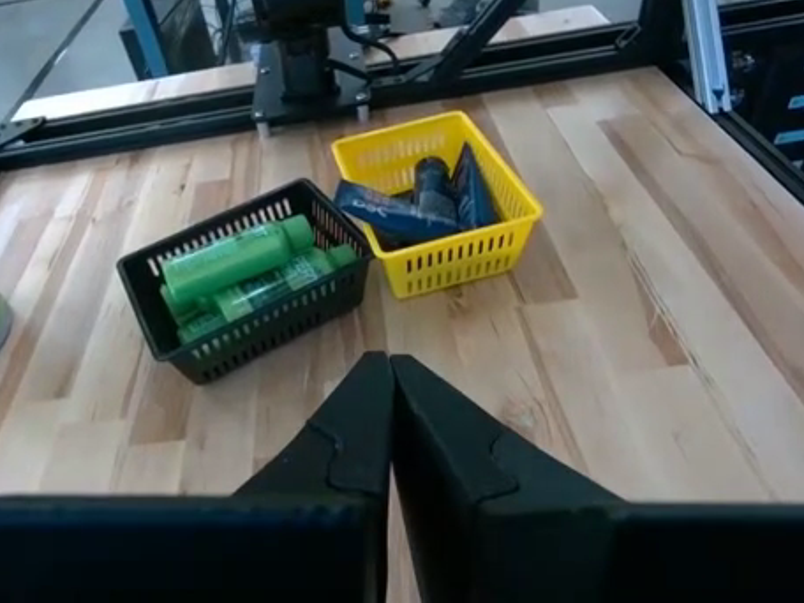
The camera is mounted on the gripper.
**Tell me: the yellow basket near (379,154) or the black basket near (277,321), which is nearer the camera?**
the black basket

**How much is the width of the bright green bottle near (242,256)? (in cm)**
about 3 cm

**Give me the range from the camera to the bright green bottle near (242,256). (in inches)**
about 14 in

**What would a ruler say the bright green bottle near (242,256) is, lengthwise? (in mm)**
about 97 mm

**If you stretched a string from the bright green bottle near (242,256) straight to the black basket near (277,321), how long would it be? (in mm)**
about 47 mm

